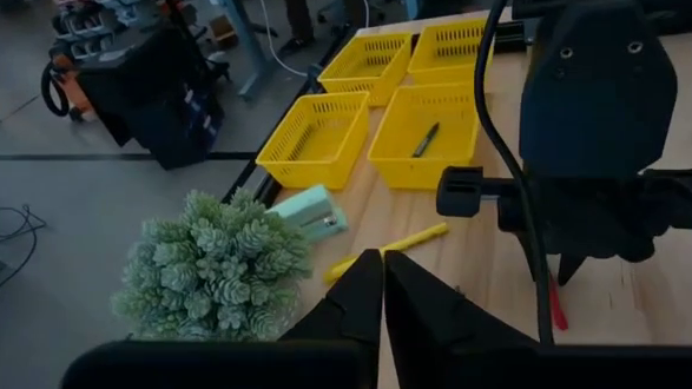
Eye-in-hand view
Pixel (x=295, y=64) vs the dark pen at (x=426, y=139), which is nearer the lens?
the dark pen at (x=426, y=139)
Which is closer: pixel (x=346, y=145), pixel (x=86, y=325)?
pixel (x=346, y=145)
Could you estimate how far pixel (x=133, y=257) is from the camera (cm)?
about 28.6 centimeters
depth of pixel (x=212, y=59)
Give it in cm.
about 304.9 centimeters
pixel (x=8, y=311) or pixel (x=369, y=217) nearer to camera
pixel (x=369, y=217)
